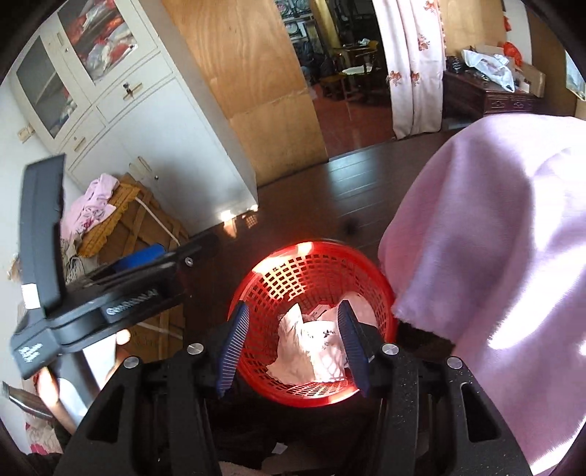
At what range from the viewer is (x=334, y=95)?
2418 mm

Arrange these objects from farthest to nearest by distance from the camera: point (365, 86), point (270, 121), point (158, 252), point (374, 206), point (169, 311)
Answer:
point (365, 86)
point (270, 121)
point (374, 206)
point (169, 311)
point (158, 252)

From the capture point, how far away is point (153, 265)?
95mm

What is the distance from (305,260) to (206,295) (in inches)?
33.52

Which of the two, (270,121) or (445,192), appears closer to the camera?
(445,192)

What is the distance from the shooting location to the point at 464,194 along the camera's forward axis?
8.2 centimetres

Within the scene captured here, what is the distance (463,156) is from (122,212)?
96.3 cm

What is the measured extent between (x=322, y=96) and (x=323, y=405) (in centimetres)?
318.0

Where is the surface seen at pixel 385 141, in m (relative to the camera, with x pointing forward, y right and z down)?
(1.446, 0.681, -0.806)

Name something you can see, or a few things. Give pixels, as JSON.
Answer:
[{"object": "red mesh basket", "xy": [311, 246]}, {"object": "pink cloth", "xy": [494, 256]}]

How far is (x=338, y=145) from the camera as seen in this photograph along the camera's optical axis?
5.300 feet

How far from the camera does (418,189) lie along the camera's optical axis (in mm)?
139

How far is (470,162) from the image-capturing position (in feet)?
0.253

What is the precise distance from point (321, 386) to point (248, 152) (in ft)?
4.581

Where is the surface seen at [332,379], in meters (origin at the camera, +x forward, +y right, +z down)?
(0.239, 0.046, 0.157)

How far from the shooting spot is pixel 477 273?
85mm

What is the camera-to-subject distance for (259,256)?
1.081 metres

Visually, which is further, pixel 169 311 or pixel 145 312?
pixel 169 311
